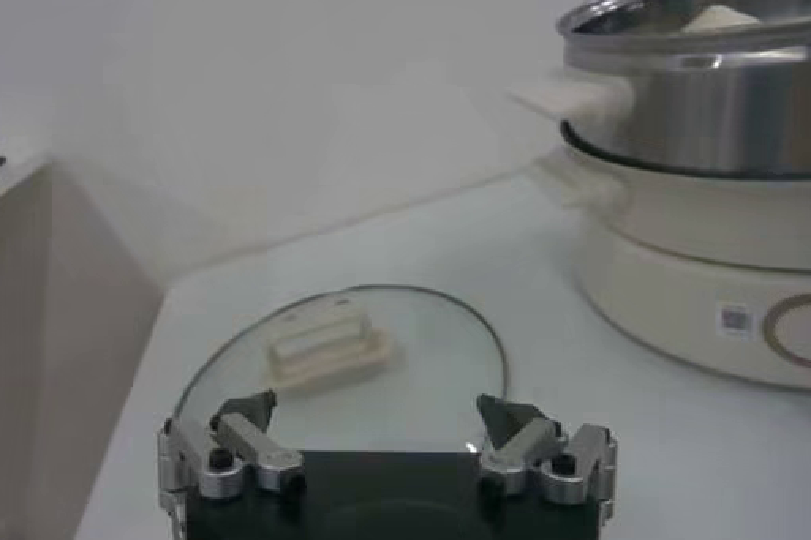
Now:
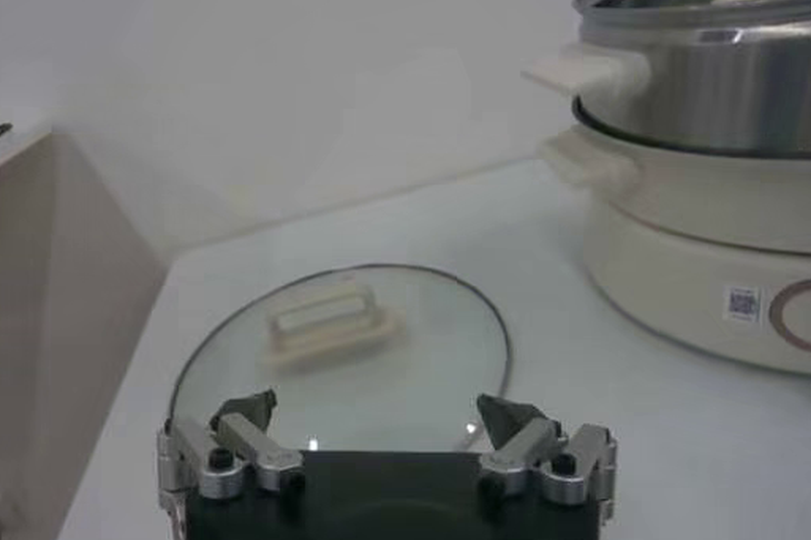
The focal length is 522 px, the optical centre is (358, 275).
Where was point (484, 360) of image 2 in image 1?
[482, 381]
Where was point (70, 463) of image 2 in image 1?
[71, 490]
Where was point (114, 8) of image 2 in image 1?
[106, 39]
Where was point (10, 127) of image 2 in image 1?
[4, 160]
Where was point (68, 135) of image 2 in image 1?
[63, 164]
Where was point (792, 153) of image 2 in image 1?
[776, 175]
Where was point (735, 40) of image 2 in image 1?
[715, 65]
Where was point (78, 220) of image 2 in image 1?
[74, 248]
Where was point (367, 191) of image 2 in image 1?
[362, 211]
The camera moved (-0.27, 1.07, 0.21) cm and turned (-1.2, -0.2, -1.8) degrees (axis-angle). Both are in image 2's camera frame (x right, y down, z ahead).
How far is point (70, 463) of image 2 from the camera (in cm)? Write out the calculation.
Match in image 1: (71, 490)
Lens distortion: small
With the camera's turn undone = (71, 490) rotated by (1.2, 0.2, 1.8) degrees = (69, 468)
Parallax in y = 468 − 463 = 5 px, too small to triangulate
Depth ≈ 88.5 cm
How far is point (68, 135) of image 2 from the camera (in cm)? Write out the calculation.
Match in image 1: (63, 164)
Lens distortion: small
With the camera's turn undone = (63, 164) rotated by (1.2, 0.2, 1.8) degrees = (68, 144)
Parallax in y = 144 − 135 = 9 px, too small to triangulate
Depth ≈ 63.0 cm
